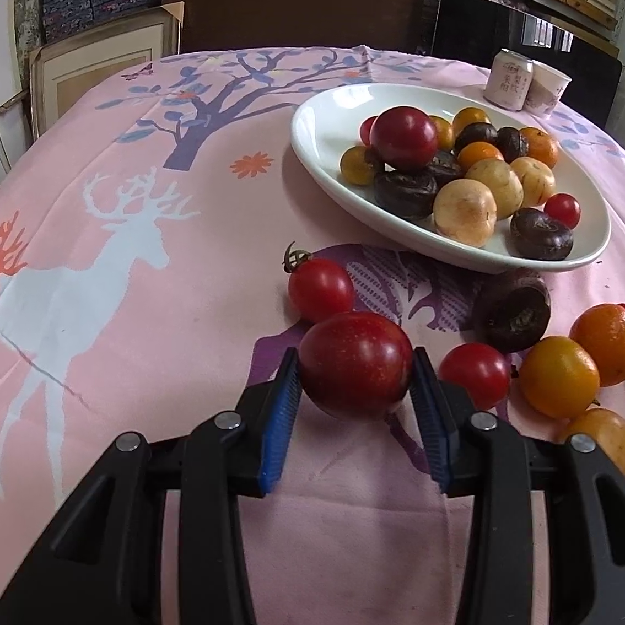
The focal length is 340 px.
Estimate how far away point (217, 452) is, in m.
0.06
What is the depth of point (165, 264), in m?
0.17
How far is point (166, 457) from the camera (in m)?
0.07
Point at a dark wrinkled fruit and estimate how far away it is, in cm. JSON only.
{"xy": [538, 235], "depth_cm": 18.0}
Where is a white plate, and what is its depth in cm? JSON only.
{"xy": [327, 123], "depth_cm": 25.5}
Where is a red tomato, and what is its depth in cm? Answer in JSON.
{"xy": [354, 359], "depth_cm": 9.6}
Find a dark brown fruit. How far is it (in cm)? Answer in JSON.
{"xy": [511, 310], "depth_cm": 14.3}
